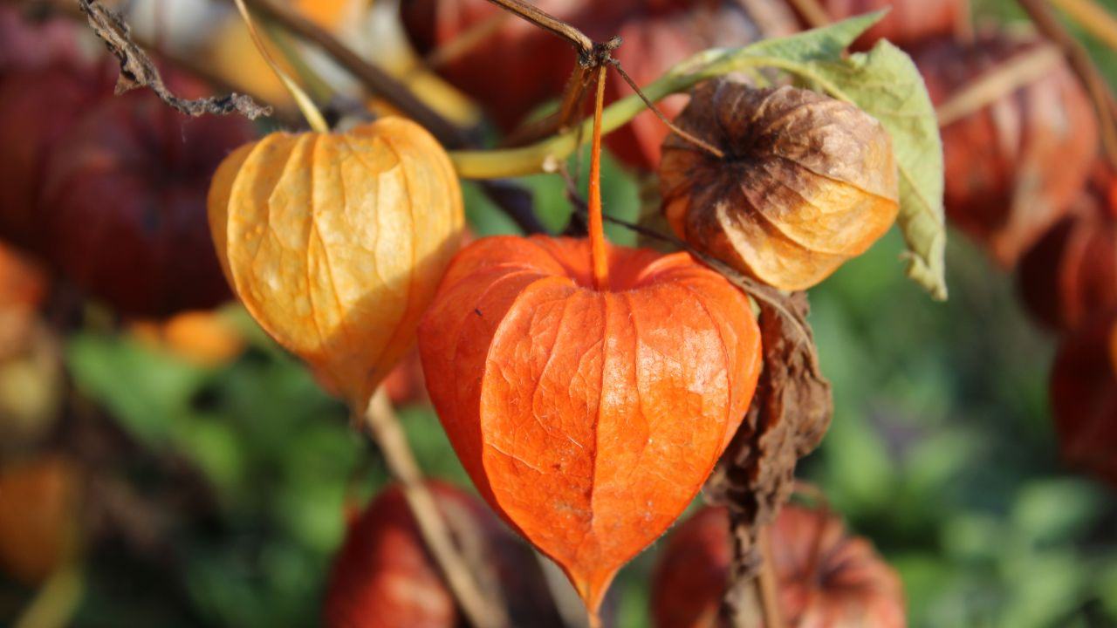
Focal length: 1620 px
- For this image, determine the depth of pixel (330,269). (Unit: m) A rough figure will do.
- 0.23 m
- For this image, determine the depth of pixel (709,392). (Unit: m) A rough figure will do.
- 0.22 m
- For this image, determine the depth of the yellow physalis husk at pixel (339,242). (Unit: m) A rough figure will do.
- 0.23 m
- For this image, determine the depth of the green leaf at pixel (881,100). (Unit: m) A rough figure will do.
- 0.24 m
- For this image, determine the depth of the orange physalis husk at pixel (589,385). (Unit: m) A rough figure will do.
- 0.22 m
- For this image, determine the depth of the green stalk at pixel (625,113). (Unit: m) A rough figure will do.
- 0.24 m
